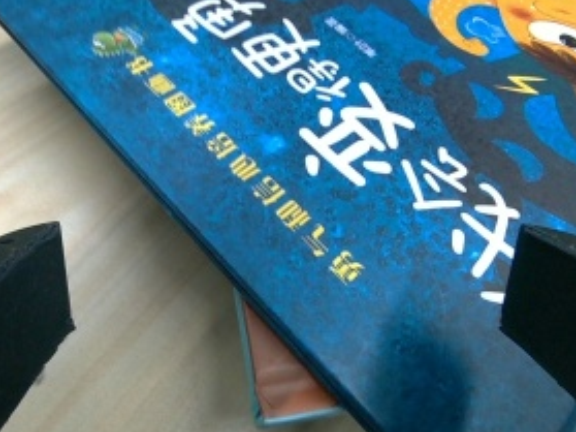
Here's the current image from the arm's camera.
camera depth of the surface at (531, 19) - 18.5 centimetres
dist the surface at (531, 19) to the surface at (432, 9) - 4.2 centimetres
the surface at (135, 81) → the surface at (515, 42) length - 14.1 centimetres
